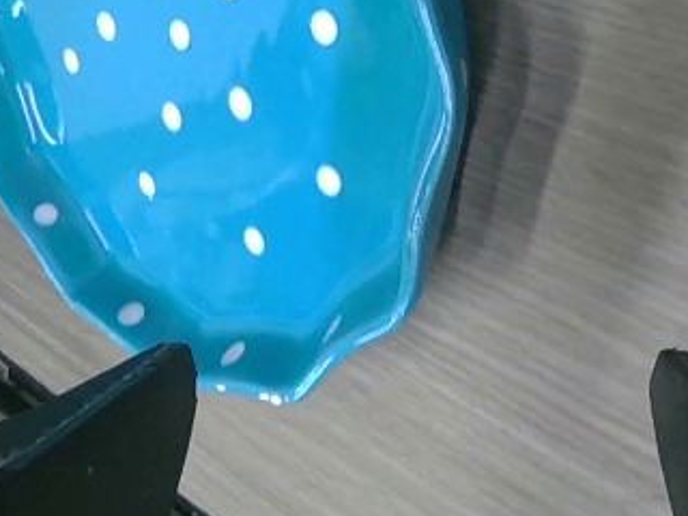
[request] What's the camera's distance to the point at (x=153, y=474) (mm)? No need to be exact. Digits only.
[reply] 132
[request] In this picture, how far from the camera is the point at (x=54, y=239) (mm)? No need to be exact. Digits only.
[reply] 282
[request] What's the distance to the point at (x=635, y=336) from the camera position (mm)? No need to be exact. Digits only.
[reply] 177
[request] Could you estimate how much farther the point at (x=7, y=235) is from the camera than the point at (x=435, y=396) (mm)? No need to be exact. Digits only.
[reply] 127
